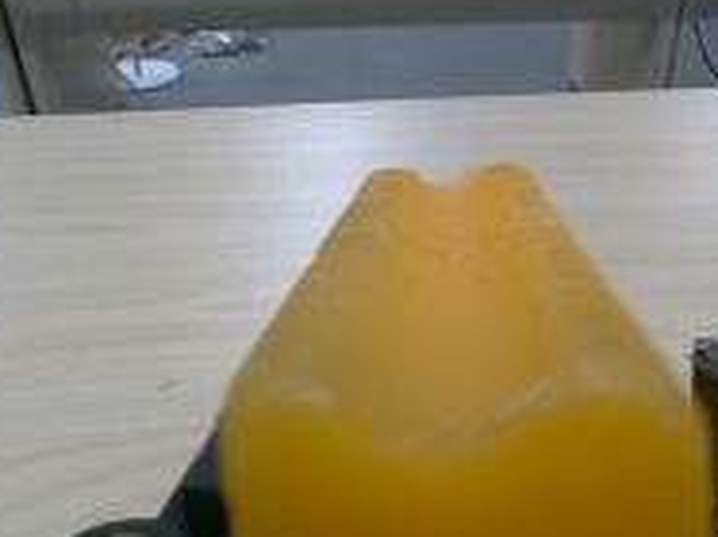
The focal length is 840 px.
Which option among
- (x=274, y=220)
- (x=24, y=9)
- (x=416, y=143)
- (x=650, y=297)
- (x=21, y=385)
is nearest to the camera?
(x=21, y=385)

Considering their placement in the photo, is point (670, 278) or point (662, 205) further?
point (662, 205)

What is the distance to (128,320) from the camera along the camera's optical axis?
0.884 ft

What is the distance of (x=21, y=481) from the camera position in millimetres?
212

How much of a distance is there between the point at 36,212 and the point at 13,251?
0.028 metres

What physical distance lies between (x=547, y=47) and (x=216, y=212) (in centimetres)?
172.9

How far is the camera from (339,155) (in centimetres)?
37.3

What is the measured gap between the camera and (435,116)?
410 millimetres

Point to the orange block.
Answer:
(470, 519)

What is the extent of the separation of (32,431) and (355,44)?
6.190 ft

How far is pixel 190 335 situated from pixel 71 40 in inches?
54.61

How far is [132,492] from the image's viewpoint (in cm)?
20.7

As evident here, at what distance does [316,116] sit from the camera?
40.9 cm

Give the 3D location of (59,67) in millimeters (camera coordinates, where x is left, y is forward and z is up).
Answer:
(500, 1505, 336)

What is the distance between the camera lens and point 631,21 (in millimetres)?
1460

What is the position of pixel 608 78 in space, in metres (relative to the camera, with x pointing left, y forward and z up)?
(-0.483, 1.605, 0.366)

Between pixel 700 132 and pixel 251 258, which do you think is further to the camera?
pixel 700 132

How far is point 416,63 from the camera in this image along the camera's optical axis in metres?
1.898
